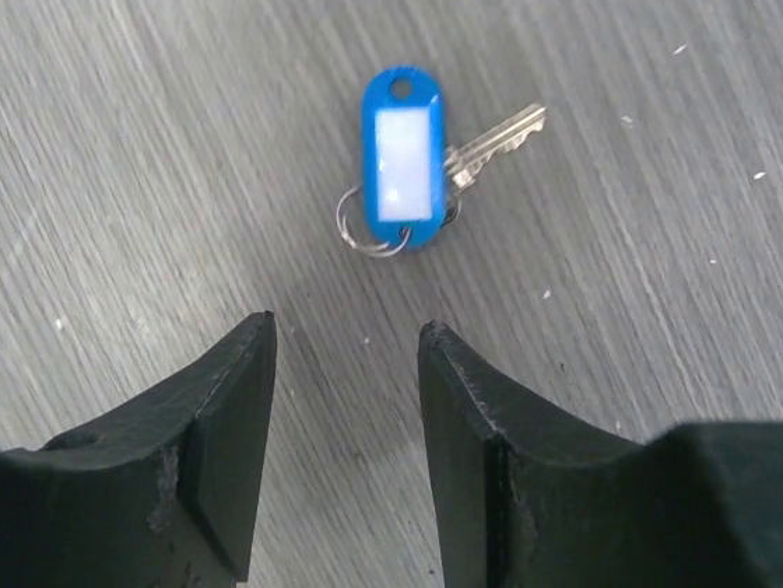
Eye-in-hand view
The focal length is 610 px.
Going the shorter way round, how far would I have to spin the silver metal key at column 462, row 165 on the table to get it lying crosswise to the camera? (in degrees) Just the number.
38
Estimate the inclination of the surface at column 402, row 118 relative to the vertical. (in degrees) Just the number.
86
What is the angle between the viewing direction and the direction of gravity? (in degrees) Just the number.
9
